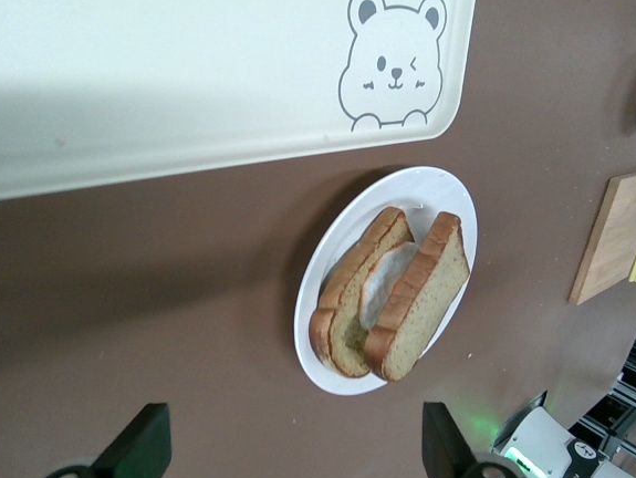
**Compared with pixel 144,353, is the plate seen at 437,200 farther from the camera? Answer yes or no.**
yes

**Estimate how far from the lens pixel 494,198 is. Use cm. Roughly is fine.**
50 centimetres

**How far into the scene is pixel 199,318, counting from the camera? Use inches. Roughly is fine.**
12 inches

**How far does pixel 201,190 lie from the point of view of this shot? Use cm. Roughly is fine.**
28 centimetres

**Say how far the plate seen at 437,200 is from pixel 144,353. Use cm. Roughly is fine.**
27 centimetres

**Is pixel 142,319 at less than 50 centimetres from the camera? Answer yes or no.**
yes

